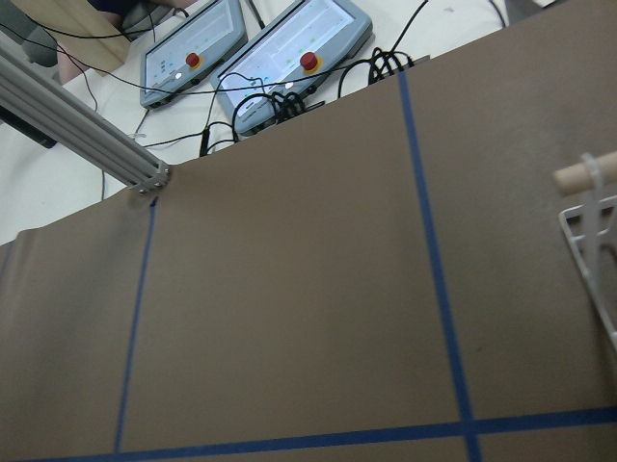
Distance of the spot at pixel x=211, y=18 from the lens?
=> Roughly 1021 mm
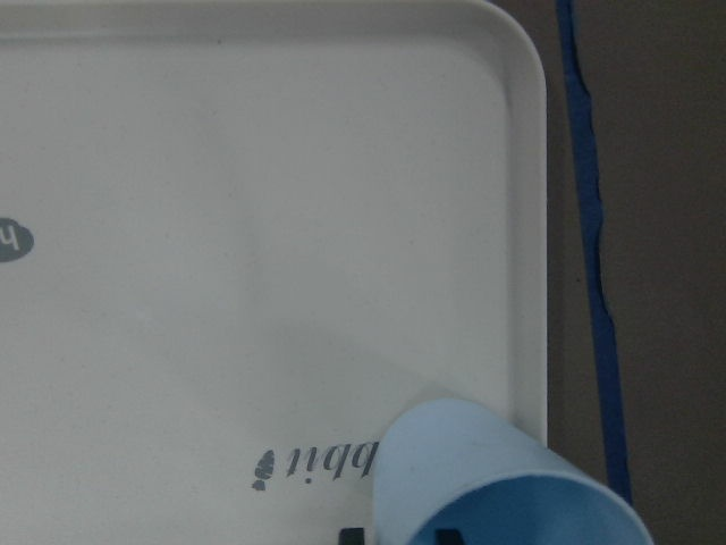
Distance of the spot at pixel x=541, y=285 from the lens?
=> Roughly 211 mm
